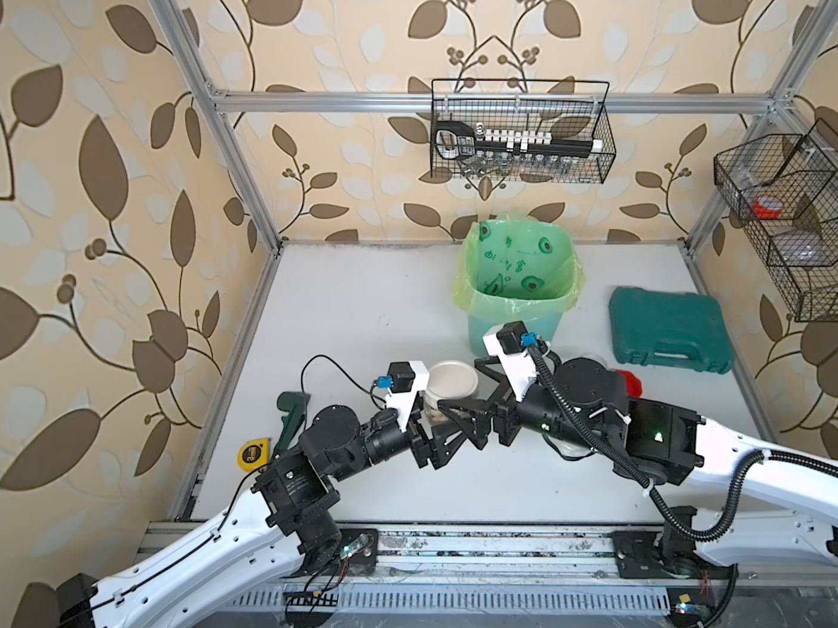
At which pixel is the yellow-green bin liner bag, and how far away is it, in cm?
(512, 271), 100.3 cm
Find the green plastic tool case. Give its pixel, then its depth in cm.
(677, 329), 98.3 cm
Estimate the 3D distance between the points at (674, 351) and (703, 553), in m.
0.467
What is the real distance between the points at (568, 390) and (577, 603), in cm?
48.2
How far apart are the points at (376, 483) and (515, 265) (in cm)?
56.5
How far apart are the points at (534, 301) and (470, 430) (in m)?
0.296
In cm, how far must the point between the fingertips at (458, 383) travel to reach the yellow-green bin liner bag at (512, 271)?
44.1
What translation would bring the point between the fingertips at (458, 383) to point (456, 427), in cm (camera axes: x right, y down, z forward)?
-0.2, 5.3, -2.7
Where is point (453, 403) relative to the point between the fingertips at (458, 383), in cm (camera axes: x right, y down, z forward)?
-0.7, 1.2, -6.1
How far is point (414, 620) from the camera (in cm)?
69.6
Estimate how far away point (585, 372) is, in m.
0.468
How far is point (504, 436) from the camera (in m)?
0.536
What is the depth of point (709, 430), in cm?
47.0
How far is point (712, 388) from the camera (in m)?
0.952
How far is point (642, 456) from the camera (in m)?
0.467
